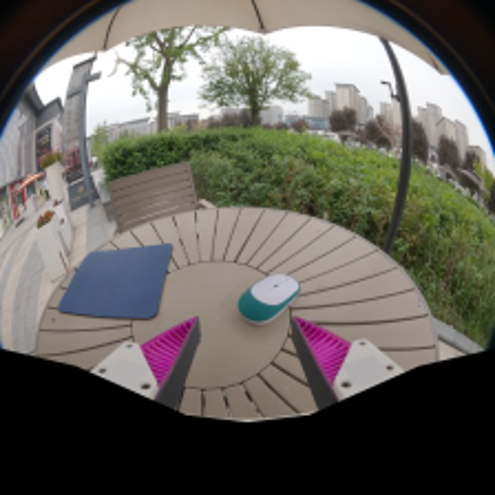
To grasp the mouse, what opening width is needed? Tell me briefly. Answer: Around 53 mm, I'd say.
